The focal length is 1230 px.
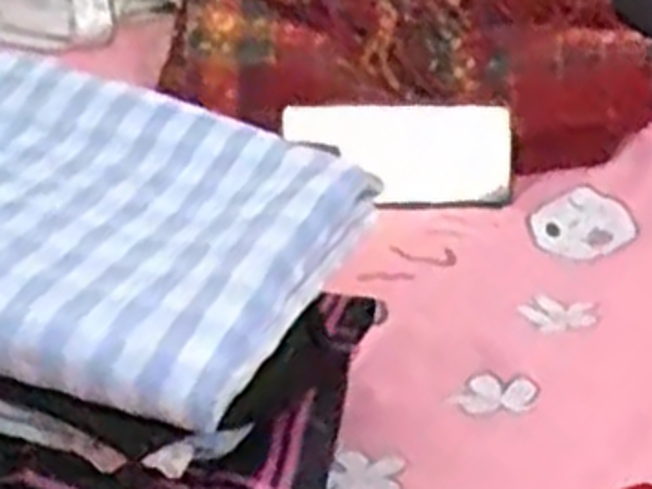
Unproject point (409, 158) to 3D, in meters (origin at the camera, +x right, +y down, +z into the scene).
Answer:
(0.057, -0.059, 0.839)

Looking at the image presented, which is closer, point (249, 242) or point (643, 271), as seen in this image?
point (249, 242)

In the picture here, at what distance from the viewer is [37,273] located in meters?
0.491

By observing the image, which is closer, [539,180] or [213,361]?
[213,361]

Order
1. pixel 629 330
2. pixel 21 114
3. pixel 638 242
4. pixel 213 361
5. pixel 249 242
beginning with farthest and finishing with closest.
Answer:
1. pixel 638 242
2. pixel 629 330
3. pixel 21 114
4. pixel 249 242
5. pixel 213 361

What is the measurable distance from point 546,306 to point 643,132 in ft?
0.770

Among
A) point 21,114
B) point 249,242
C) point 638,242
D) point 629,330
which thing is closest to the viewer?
point 249,242

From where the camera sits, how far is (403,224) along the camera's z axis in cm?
78.4

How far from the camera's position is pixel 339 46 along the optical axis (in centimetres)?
87.4

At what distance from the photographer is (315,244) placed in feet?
1.719

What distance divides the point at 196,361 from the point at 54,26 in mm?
652

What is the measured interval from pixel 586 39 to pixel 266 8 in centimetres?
22.9

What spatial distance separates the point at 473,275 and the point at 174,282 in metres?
0.285

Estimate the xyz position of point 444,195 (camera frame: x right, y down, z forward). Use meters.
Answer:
(0.080, -0.034, 0.833)

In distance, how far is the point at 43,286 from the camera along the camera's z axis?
485mm

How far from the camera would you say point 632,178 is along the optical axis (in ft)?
2.766

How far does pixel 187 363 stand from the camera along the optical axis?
448mm

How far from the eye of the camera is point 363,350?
66.0 cm

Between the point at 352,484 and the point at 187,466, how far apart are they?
0.103 meters

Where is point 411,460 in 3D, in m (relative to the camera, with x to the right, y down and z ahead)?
(0.040, 0.103, 0.584)

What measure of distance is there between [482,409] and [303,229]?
16.2cm

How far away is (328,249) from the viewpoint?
543 mm
